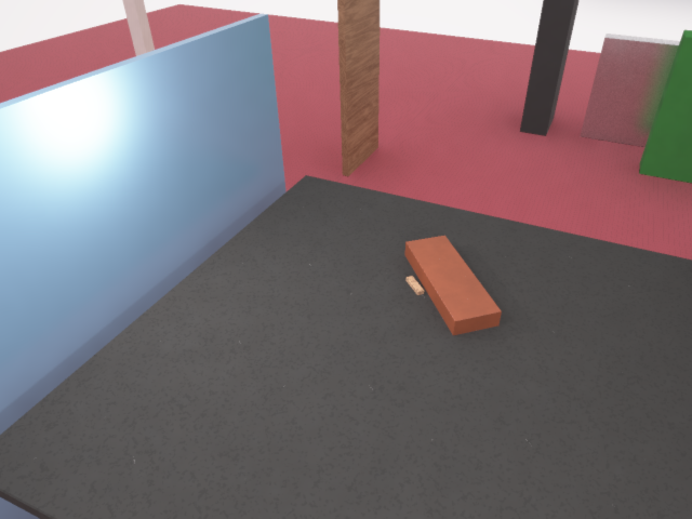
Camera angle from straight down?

54 deg

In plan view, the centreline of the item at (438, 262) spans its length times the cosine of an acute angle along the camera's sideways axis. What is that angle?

76 deg

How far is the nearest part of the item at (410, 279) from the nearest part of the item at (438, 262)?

8 mm

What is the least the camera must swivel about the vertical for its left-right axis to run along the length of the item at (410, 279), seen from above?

69 deg

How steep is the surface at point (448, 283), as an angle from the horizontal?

0 deg

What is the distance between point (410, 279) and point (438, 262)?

66 mm

